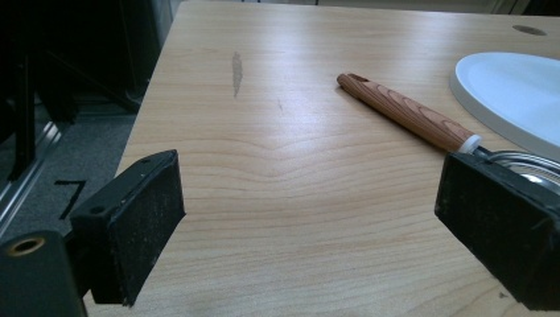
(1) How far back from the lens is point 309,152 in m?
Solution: 0.189 m
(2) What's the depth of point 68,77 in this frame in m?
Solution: 1.290 m
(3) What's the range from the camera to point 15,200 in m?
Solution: 1.046 m
